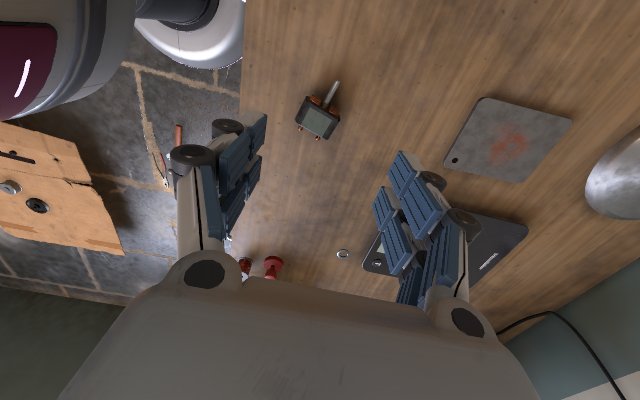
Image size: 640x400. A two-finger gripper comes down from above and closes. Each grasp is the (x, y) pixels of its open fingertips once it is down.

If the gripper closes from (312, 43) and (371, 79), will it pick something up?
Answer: No

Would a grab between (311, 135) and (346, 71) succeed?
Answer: Yes

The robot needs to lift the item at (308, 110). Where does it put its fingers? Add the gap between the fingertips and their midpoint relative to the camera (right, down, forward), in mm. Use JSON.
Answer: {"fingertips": [[298, 88], [348, 119]], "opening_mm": 67, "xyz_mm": [5, -111, 273]}

